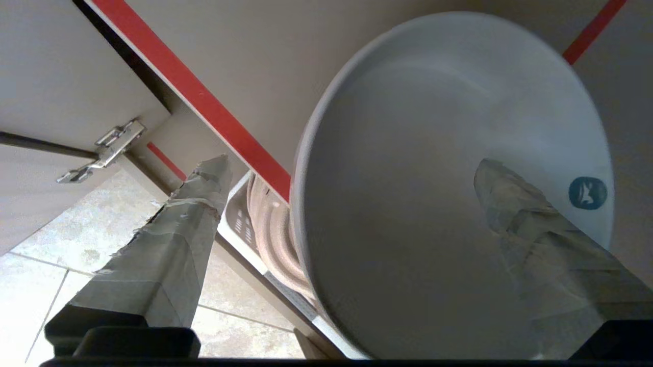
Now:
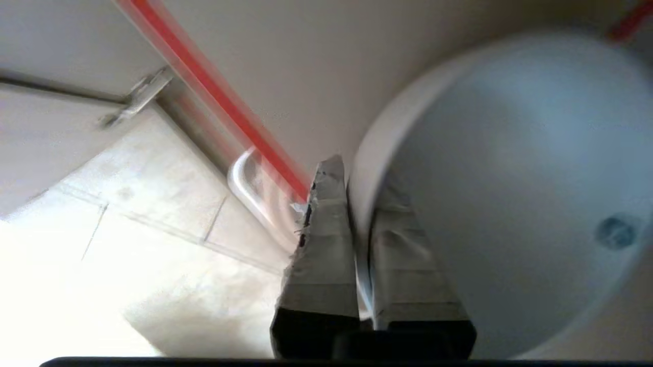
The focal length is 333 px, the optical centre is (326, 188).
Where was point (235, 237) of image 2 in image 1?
[215, 290]
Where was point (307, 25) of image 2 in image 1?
[306, 50]
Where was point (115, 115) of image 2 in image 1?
[81, 170]
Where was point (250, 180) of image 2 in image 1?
[234, 223]
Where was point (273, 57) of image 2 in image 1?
[275, 82]
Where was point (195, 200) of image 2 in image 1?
hidden
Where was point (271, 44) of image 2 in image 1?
[273, 69]
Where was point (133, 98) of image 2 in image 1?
[100, 153]
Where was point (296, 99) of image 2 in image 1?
[300, 120]
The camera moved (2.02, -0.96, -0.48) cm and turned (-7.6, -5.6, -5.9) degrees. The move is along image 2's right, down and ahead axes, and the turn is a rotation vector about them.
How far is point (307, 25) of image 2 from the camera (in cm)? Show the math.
Match in image 1: (306, 50)
Lens distortion: small
With the camera's turn undone = (306, 50) rotated by (7.6, 5.6, 5.9) degrees = (356, -5)
Disparity in x = 356 − 307 = 49 px
Pixels from centre = 356 − 326 = 30 px
Depth = (focal length × move right − pixels from centre × move ahead) ÷ disparity = (333 × 2.02 − 30 × (-0.48)) ÷ 49 = (672.66 − (-14.4)) ÷ 49 = 687.06 ÷ 49 = 14.0 cm
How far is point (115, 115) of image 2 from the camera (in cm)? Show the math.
Match in image 1: (81, 170)
Lens distortion: small
With the camera's turn undone = (81, 170) rotated by (7.6, 5.6, 5.9) degrees = (129, 105)
Disparity in x = 129 − 115 = 14 px
Pixels from centre = 129 − 326 = -197 px
Depth = (focal length × move right − pixels from centre × move ahead) ÷ disparity = (333 × 2.02 − (-197) × (-0.48)) ÷ 14 = (672.66 − 94.56) ÷ 14 = 578.1 ÷ 14 = 41.3 cm
